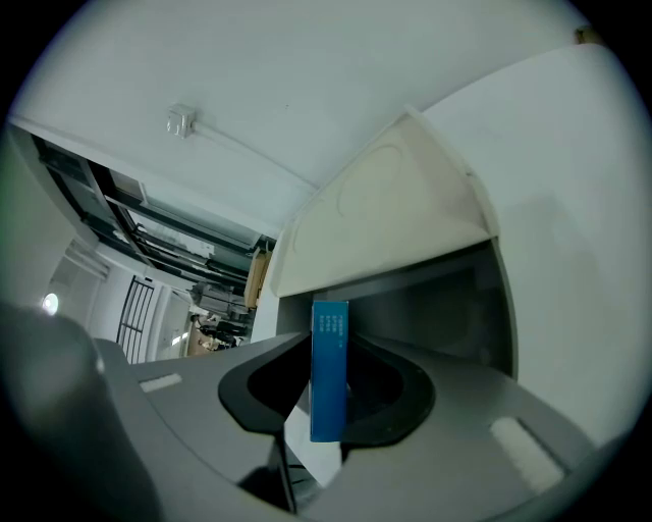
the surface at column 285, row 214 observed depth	25 inches
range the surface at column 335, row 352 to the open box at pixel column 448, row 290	4 inches
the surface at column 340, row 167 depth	17 inches
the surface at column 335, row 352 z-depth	4 inches
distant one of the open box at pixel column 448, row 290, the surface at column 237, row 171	the surface at column 237, row 171
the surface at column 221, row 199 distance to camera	22 inches
